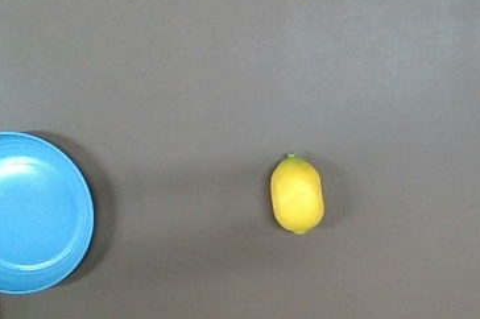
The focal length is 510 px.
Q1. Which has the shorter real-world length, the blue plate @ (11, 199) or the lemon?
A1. the lemon

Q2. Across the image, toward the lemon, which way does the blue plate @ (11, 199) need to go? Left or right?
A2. right

